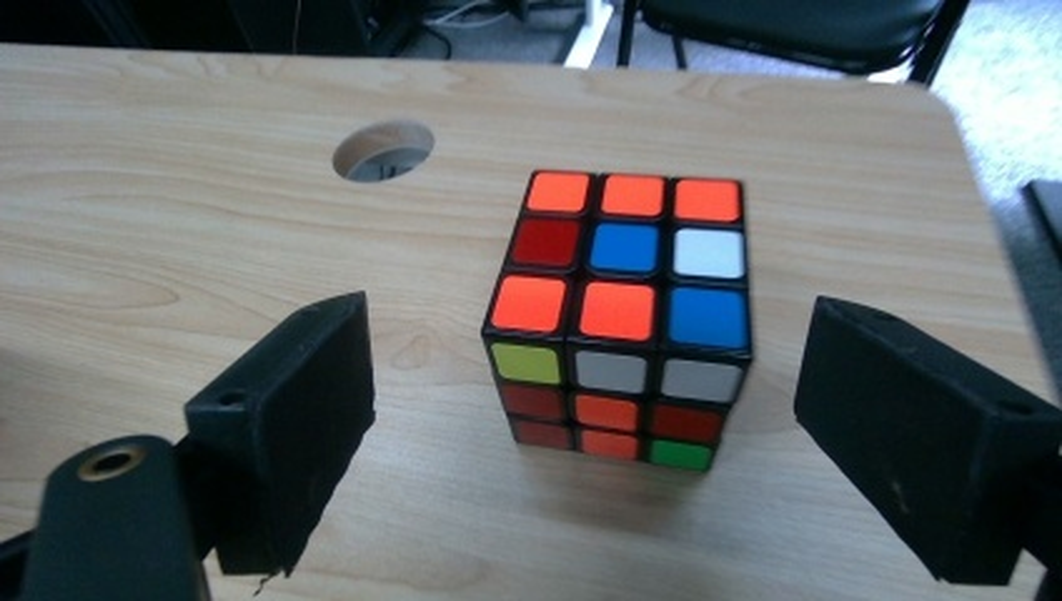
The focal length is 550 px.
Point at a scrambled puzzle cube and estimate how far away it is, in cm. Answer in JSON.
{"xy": [622, 314], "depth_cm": 11.5}
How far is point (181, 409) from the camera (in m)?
0.180
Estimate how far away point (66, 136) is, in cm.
30.7
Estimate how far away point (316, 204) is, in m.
0.242
